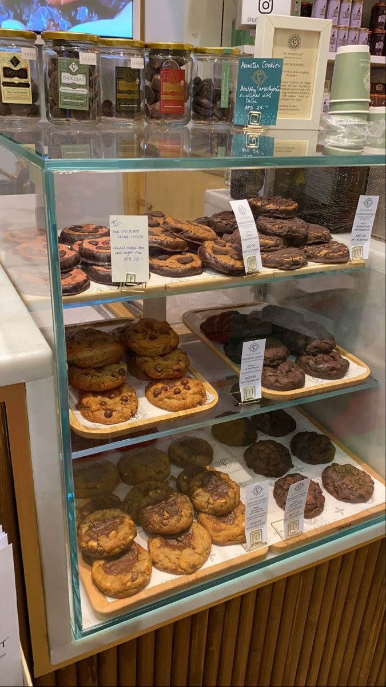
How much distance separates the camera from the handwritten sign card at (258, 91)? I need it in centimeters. 122 cm
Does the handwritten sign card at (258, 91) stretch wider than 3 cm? yes
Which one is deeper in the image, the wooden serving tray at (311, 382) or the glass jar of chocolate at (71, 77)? the wooden serving tray
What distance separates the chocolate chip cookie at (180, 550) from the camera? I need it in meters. 1.25 m
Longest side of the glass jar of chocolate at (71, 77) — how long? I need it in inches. 5 in
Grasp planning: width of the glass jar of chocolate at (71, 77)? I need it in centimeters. 8 cm
